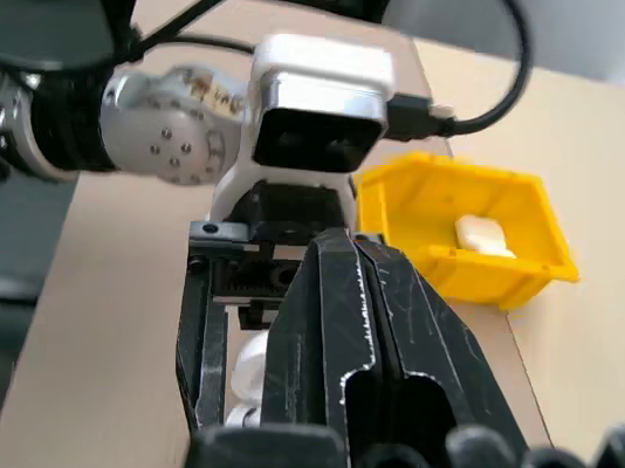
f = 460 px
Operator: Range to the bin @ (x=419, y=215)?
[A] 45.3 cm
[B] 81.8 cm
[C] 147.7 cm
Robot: A
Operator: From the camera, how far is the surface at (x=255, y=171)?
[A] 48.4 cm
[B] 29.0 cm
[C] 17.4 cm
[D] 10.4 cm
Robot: C
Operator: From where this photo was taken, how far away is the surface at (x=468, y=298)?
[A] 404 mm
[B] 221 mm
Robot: A
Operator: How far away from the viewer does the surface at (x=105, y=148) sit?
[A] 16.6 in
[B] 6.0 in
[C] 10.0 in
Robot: C
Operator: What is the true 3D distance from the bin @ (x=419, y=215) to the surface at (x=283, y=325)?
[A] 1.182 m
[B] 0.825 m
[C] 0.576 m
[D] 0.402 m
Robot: D
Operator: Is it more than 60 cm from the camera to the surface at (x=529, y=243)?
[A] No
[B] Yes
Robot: A
